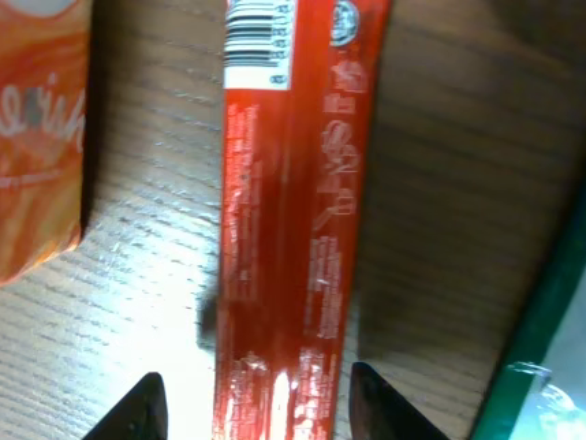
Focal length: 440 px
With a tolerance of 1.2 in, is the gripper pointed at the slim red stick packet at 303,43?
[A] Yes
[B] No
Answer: B
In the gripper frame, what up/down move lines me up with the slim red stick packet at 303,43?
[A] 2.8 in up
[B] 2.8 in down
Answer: A
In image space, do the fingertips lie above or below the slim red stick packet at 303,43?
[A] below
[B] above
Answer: A
